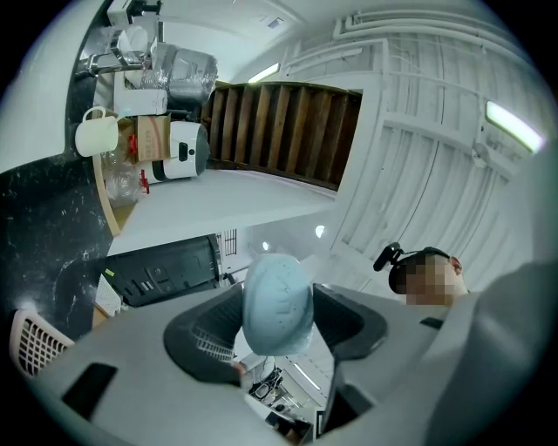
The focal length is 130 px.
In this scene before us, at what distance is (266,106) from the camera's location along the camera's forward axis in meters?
1.462

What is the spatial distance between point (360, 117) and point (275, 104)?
1.073m

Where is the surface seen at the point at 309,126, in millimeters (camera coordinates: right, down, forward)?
(402, -1237, 1456)

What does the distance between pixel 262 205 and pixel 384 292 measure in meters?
1.907

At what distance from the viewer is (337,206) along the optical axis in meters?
1.507

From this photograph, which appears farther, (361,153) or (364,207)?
(364,207)

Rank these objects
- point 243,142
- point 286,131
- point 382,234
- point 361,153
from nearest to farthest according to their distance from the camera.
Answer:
point 361,153
point 382,234
point 286,131
point 243,142

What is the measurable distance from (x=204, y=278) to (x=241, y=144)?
1.824 meters

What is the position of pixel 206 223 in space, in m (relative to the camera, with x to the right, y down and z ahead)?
(-0.395, 0.006, 0.665)

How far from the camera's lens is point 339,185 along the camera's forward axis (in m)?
1.566

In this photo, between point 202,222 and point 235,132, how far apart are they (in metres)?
1.807

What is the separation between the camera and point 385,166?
3.877ft

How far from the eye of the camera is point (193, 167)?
1.045m

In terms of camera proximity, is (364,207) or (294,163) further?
(294,163)

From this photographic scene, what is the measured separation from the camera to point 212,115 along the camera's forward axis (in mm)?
1613

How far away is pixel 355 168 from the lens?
1260mm

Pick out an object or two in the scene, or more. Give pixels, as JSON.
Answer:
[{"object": "soap", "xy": [277, 303]}]

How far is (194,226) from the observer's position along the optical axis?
62.8cm
